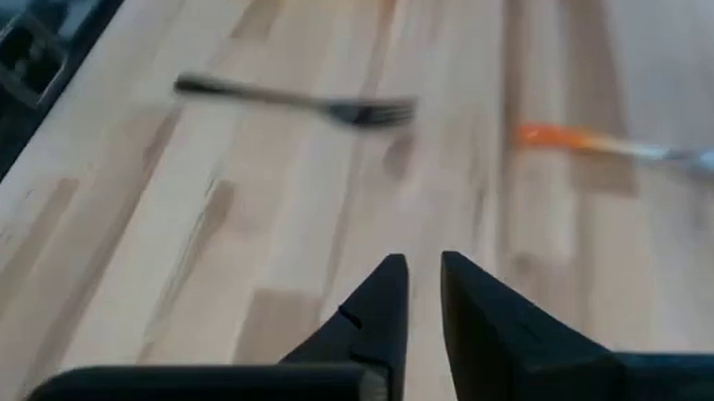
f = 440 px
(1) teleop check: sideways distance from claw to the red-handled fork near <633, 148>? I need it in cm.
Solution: Right 15.6 centimetres
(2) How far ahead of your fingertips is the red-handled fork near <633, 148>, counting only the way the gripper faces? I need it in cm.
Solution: 19.0 centimetres
